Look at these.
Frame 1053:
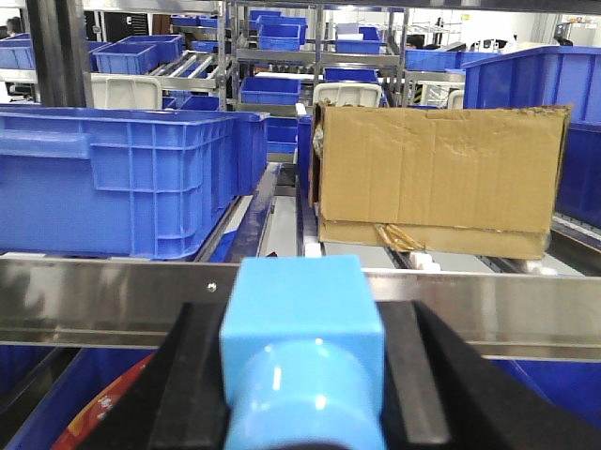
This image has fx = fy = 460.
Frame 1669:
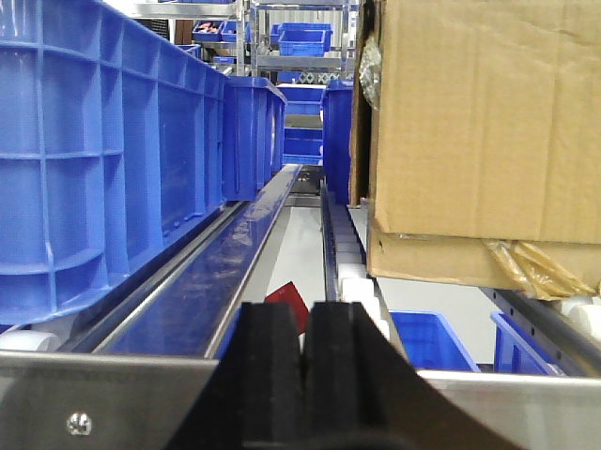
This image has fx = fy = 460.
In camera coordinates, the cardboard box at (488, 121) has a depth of 298 mm.
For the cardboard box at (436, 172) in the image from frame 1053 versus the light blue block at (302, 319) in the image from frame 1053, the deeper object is the cardboard box.
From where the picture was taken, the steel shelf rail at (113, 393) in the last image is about 185 mm away.
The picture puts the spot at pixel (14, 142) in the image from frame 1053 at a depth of 507 mm.
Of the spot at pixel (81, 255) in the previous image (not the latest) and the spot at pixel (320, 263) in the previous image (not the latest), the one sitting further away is the spot at pixel (81, 255) in the previous image (not the latest).
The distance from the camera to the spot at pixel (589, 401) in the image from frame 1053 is 987 mm.
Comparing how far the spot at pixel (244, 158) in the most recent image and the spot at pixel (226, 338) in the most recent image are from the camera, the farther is the spot at pixel (244, 158) in the most recent image.
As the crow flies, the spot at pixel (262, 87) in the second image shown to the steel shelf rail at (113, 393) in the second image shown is 502 mm.
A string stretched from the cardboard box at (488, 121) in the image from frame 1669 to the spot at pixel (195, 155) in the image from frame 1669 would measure 290 mm.
